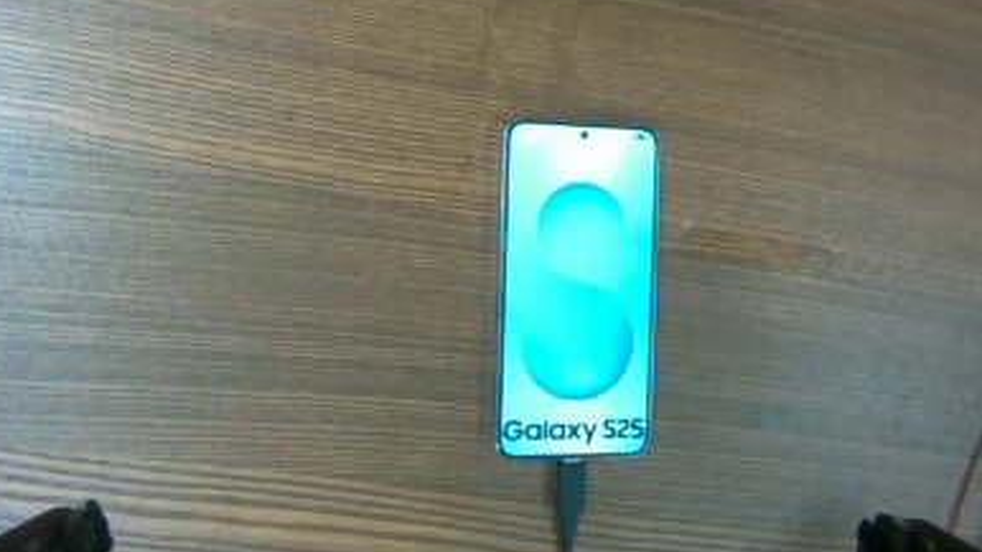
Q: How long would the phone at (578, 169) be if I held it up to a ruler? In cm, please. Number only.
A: 14.3
